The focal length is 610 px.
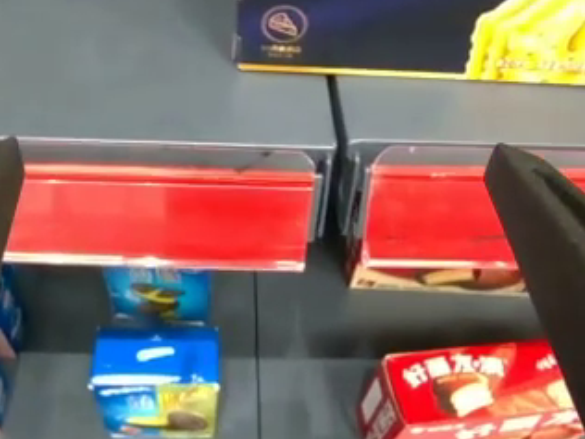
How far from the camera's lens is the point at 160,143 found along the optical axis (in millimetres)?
213

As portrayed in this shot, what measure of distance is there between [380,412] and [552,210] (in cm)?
46.7

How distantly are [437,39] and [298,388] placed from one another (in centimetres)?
46.2

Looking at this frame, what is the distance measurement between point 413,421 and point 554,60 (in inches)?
13.01

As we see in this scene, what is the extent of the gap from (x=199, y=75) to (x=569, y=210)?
164 millimetres

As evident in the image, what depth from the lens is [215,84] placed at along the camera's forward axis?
23.5cm

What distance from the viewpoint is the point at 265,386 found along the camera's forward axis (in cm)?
61.9

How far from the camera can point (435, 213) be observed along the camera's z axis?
230 mm

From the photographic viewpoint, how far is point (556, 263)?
10.4cm

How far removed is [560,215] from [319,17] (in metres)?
0.14

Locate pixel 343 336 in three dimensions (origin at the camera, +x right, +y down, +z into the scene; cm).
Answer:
(5.1, 12.2, 65.9)

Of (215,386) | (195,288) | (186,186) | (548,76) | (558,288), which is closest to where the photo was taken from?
(558,288)

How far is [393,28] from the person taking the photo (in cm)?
22.3

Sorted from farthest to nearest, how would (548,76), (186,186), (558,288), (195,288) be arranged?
(195,288) → (548,76) → (186,186) → (558,288)

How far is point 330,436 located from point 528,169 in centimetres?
53.1

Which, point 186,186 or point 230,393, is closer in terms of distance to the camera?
point 186,186

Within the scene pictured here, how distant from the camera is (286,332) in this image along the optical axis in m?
0.65

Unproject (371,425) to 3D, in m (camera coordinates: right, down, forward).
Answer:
(0.068, 0.183, 0.568)

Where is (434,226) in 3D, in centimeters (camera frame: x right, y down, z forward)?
(5.1, 0.2, 23.3)

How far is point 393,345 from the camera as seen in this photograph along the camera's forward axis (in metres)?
0.66

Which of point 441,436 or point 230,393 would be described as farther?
point 230,393

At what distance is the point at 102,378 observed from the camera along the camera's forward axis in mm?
458

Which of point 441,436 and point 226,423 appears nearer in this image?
point 441,436
